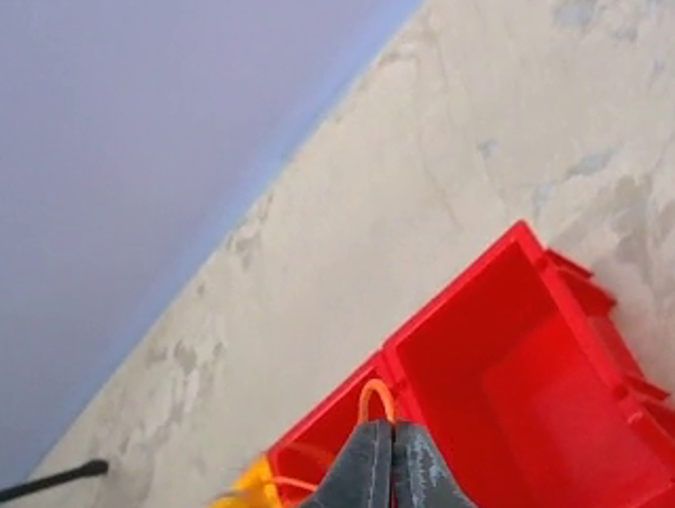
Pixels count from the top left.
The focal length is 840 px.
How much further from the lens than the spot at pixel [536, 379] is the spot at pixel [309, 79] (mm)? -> Looks like 272 millimetres.
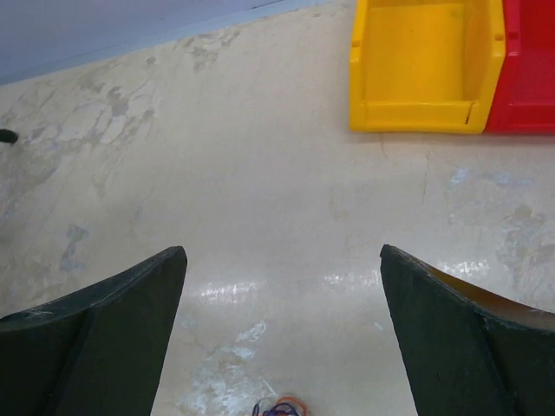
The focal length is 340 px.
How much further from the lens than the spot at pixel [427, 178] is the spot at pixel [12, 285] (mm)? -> Looks like 71 millimetres.
